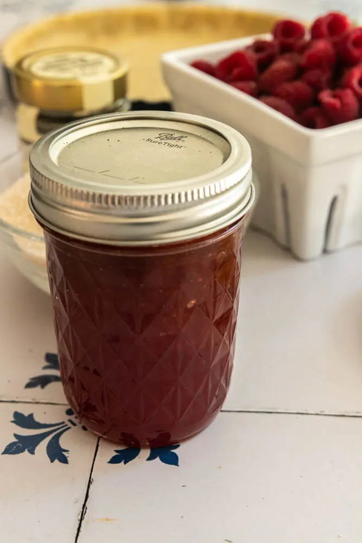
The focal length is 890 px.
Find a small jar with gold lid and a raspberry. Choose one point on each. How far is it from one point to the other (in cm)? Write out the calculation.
Small jar with gold lid: pixel (66, 89), depth ~ 44.3 cm
Raspberry: pixel (237, 67), depth ~ 44.7 cm
Difference in the image plane ~ 8.6 cm
Depth difference = 44.7 - 44.3 = 0.4 cm
Distance = sqrt(difference in the image plane**2 + depth difference**2) = sqrt(8.6**2 + 0.4**2) = 8.6 cm
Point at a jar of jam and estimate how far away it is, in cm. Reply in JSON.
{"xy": [143, 269], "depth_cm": 28.3}
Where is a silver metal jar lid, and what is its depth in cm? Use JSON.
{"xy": [141, 178], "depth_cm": 28.4}
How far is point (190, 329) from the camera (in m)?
0.301
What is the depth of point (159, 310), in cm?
29.2
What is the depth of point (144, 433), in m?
0.321
